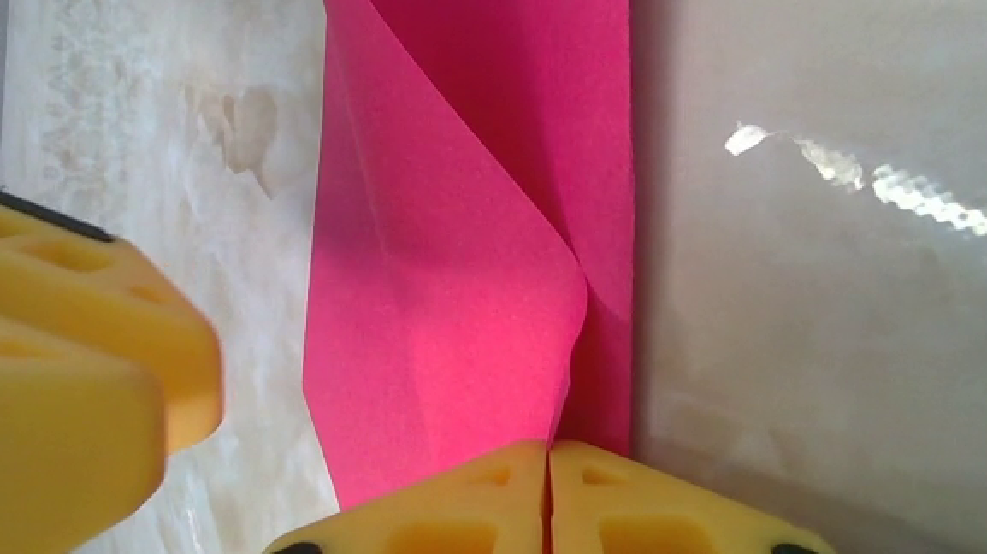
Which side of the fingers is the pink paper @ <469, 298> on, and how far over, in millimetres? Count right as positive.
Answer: -13
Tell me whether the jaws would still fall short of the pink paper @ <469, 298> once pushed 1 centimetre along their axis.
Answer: Yep.
